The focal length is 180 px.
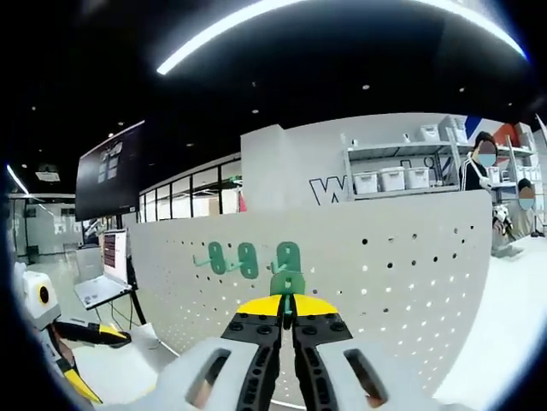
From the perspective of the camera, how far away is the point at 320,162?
102.69 inches

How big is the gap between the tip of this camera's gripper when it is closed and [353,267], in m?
0.066

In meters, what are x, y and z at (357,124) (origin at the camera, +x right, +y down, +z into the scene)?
(1.124, -1.311, 2.386)

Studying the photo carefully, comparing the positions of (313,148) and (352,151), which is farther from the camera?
(313,148)

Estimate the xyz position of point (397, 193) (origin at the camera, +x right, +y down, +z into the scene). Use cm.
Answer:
(127.6, -18.4, 174.1)

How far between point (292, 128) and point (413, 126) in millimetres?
2008

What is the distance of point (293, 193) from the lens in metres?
2.741

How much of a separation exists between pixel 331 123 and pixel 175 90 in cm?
236.9

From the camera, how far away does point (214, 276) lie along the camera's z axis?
228 mm

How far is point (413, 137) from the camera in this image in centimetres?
206.8

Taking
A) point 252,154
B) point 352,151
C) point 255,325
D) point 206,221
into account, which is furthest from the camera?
point 252,154

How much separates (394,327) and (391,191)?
198.7 cm

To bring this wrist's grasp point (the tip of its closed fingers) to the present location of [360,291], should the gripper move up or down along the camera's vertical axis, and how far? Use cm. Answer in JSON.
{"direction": "down", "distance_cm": 2.7}

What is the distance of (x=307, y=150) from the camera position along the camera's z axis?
2.681m

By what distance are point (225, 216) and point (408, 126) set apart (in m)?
3.034

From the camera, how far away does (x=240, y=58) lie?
150.6 cm

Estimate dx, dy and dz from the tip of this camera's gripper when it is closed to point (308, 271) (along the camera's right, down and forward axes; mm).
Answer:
(14, 8, 51)

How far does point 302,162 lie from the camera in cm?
270.1

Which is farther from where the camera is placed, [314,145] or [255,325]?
[314,145]

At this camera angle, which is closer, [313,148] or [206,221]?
[206,221]

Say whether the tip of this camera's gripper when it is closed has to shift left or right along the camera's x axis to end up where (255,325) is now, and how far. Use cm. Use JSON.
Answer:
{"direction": "left", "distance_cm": 2.4}

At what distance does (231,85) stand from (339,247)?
2.553 m

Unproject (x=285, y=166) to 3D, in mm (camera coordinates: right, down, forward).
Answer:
(14, -675, 2737)

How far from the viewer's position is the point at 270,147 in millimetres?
2782

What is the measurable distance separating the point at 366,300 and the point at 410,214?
9.7 centimetres

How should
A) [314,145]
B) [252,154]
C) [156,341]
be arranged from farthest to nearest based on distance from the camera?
[252,154] > [314,145] > [156,341]

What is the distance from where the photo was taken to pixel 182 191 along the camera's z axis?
4346 millimetres
